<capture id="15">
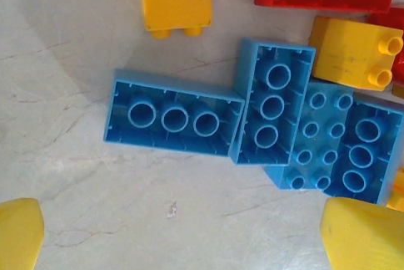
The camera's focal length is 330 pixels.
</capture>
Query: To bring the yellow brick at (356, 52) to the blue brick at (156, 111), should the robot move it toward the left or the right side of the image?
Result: left
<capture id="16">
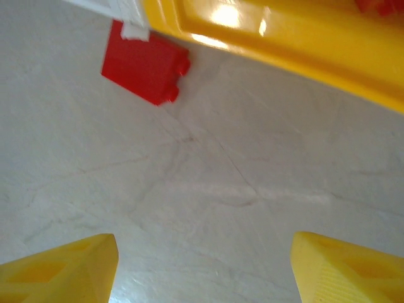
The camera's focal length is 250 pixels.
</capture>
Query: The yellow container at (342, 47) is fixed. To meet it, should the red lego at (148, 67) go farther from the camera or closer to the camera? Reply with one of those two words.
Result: closer
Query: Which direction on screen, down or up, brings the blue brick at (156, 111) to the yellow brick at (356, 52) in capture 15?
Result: up
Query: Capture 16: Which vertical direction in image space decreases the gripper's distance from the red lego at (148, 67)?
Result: up
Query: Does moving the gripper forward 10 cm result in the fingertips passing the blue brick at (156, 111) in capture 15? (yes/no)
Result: Yes.
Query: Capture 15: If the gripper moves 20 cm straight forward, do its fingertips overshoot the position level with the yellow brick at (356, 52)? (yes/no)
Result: Yes.
